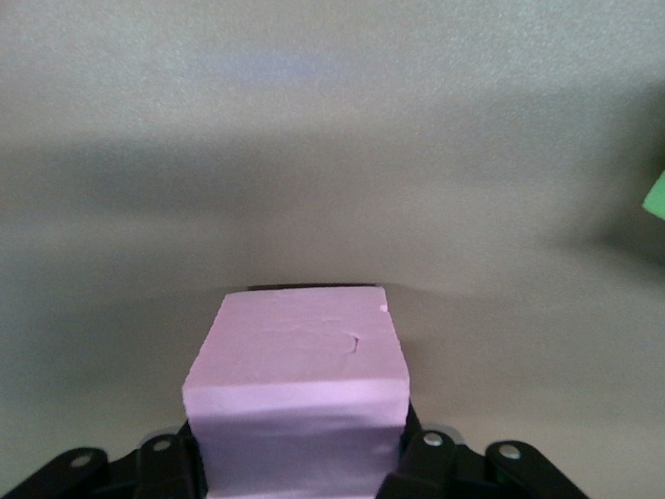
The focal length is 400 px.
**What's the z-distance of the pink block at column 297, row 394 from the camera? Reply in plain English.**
The pink block at column 297, row 394 sits about 104 millimeters away.

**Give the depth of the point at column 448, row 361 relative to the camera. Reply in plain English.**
Roughly 175 millimeters.

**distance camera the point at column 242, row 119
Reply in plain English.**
About 146 millimeters.

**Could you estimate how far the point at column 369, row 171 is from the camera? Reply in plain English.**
Depth: 149 millimeters.

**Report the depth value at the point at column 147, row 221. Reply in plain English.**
Estimated at 163 millimeters.

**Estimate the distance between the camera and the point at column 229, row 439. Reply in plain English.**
The camera is 108 millimeters from the point at column 229, row 439.

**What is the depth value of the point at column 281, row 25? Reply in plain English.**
Estimated at 134 millimeters.

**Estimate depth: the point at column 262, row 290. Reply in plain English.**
I'd estimate 169 millimeters.

